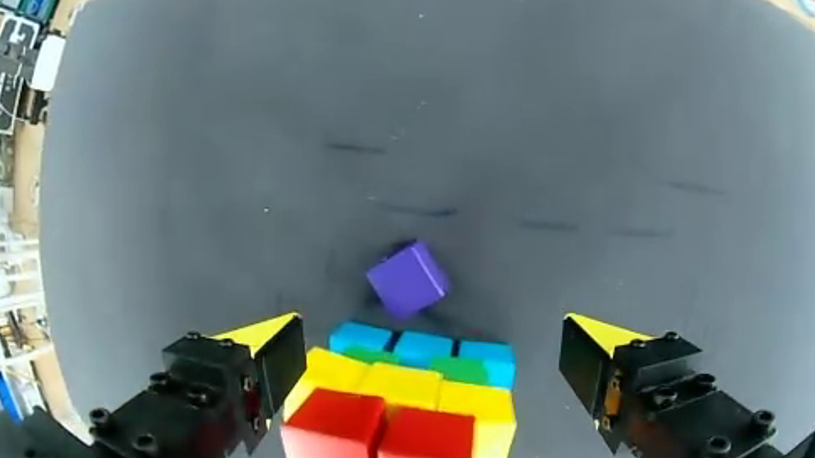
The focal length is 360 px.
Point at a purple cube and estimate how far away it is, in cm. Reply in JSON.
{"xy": [410, 280], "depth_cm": 17.2}
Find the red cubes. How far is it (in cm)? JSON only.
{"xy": [386, 453], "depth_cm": 8.5}
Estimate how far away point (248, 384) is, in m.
0.061
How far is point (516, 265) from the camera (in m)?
0.196
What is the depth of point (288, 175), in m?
0.211
